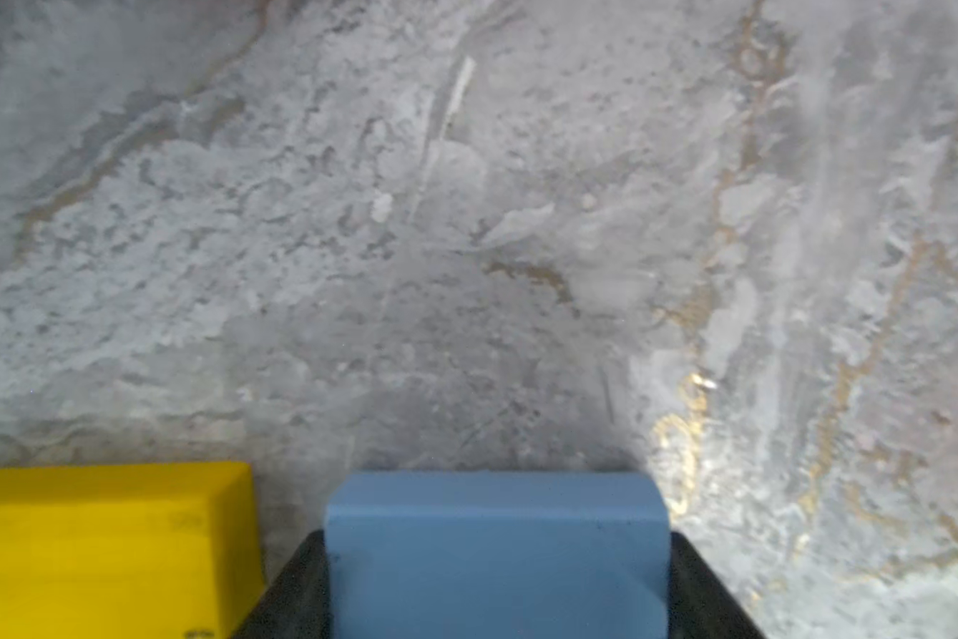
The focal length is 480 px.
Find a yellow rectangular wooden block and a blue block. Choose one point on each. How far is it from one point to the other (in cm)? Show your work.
Yellow rectangular wooden block: pixel (51, 559), depth ~ 8.7 cm
Blue block: pixel (485, 569), depth ~ 8.1 cm
Gap across the image ~ 7.9 cm
Depth gap = 8.7 - 8.1 = 0.6 cm
Straight-line distance = sqrt(gap across the image**2 + depth gap**2) = sqrt(7.9**2 + 0.6**2) = 7.9 cm
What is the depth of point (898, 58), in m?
0.085
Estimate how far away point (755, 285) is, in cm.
9.1
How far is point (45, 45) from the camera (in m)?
0.088
